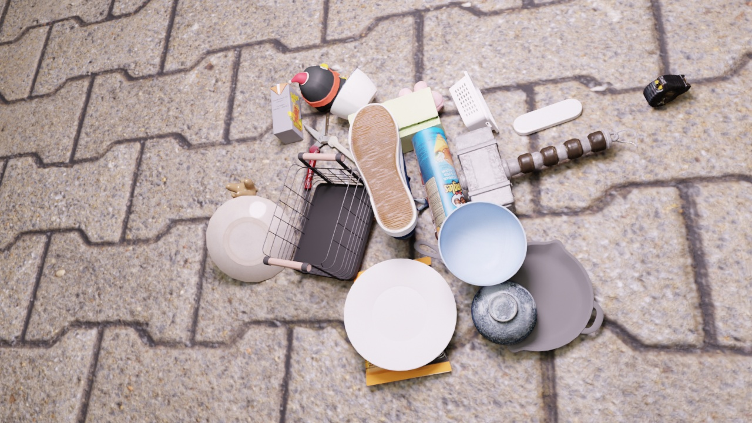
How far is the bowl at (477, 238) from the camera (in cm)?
95.8
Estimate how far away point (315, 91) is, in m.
1.19
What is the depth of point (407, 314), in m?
0.99
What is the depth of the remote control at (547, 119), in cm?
108.6
